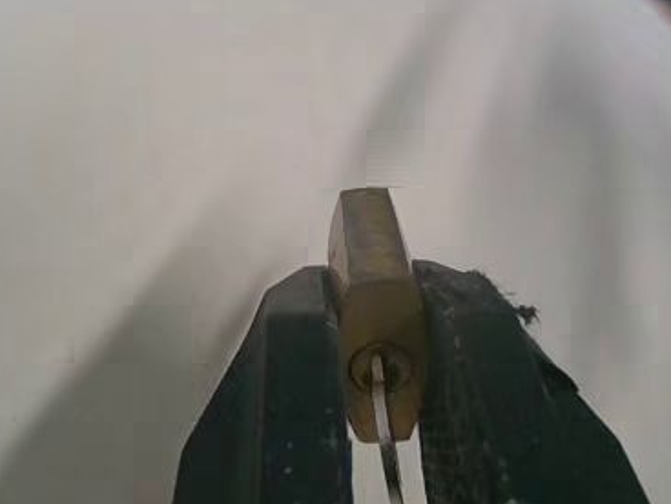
Which one is deeper in the image, the brass padlock at (376,309) or the surface at (564,63)?
The surface at (564,63)

Less than 17 cm from the camera: is that where the key at (385,433) is? True or false?
True

For the log: distance between the brass padlock at (376,309) and the surface at (175,201)?
~7 cm

Say the depth of the surface at (427,31).
~25 cm

How much distance separates the camera from the surface at (350,276)?
~9 cm

How far away from the viewer does the surface at (478,117) sit?
~25 cm

The surface at (336,132) further away than the surface at (175,201)? True or false?
True

Compute the norm of the vector from the surface at (564,63) to the key at (385,433).
~27 cm

